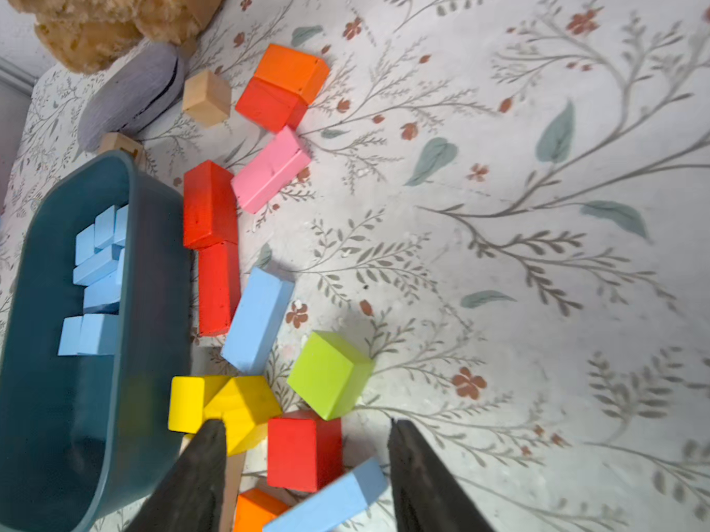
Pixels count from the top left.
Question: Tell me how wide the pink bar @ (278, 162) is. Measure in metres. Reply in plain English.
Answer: The width across the pink bar @ (278, 162) works out to 0.030 meters.

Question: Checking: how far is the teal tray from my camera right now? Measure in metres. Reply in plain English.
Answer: The teal tray is at a depth of 0.301 meters.

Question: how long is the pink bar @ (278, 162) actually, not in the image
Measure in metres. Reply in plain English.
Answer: The object referred to as the pink bar @ (278, 162) is roughly 0.061 meters long.

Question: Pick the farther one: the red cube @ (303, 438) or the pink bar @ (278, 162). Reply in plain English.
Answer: Of the red cube @ (303, 438) and the pink bar @ (278, 162), the more distant from the viewpoint is the pink bar.

